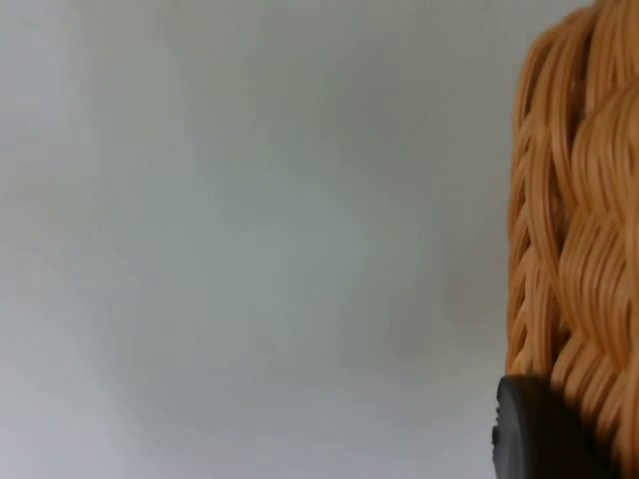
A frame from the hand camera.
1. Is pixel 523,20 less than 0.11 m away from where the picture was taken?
nope
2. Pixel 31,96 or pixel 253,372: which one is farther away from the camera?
Looks like pixel 253,372.
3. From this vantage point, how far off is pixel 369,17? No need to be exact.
Around 0.21 m.
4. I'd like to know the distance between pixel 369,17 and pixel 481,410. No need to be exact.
Just about 0.17 m.
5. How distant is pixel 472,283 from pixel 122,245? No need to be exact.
They're about 0.14 m apart.
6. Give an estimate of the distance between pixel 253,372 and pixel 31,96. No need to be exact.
Best guess: 0.11 m.
